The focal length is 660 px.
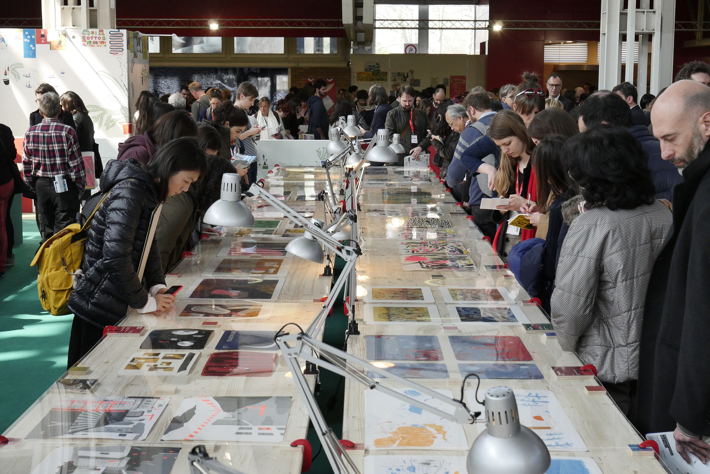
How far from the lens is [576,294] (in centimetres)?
210

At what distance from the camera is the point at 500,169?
13.4ft

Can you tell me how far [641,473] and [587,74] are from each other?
16.6 metres

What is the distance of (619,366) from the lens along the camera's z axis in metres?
2.16

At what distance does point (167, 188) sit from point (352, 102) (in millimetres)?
8957

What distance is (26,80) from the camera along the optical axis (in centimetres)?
894

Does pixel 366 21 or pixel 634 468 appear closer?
pixel 634 468

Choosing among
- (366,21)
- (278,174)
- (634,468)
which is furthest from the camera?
(366,21)

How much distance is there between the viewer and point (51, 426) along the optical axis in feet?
6.02

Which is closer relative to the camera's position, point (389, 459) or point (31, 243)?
point (389, 459)

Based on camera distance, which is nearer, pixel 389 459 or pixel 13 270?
pixel 389 459

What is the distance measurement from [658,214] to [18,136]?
9200 millimetres

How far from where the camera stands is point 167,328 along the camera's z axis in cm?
258

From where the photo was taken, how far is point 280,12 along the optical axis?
14.8 meters

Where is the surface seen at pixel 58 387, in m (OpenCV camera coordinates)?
(-0.94, 0.48, 2.08)

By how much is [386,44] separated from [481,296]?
15263 millimetres

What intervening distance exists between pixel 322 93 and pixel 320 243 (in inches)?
345

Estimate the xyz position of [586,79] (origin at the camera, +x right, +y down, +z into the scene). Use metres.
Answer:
(5.90, -4.00, 16.73)

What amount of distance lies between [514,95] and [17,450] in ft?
17.6

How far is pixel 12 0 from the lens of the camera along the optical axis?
14.7 m

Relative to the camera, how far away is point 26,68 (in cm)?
891

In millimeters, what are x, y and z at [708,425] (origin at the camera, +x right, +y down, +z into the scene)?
(874, 467, 1627)

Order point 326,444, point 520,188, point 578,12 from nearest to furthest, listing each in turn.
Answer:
1. point 326,444
2. point 520,188
3. point 578,12
